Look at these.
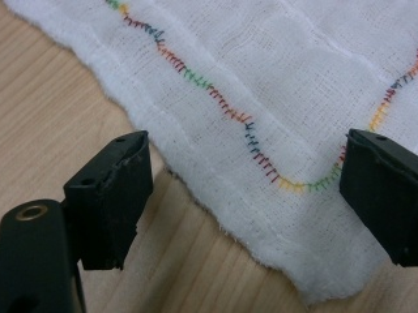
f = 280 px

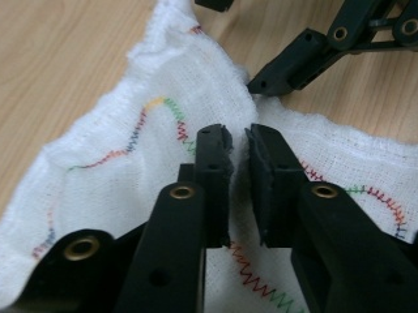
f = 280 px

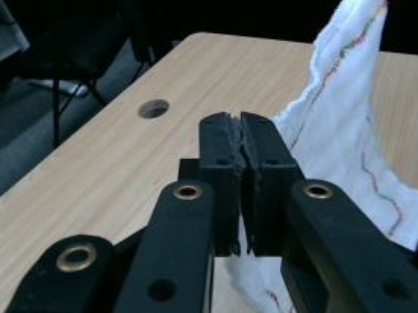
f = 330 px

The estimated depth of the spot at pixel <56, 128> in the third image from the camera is one hundred forty-one centimetres.
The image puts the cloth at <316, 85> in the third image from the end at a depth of twelve centimetres.
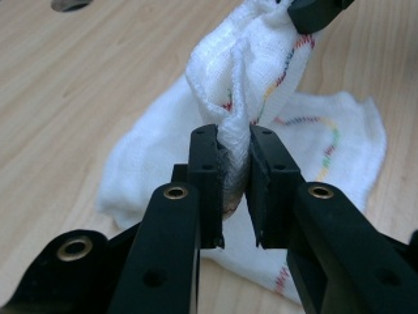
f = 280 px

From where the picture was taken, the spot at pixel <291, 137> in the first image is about eleven centimetres away.
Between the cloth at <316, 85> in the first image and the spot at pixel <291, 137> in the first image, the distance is three centimetres.
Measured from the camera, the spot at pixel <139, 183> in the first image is eight centimetres away.
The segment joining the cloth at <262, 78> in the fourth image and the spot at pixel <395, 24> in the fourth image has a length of twenty-four centimetres.
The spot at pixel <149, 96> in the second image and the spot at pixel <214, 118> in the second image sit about four centimetres from each other.
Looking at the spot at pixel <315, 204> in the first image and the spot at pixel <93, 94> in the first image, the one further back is the spot at pixel <93, 94> in the first image.
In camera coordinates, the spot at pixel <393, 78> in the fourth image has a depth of twenty-two centimetres.
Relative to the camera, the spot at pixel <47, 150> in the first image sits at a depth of eleven centimetres.
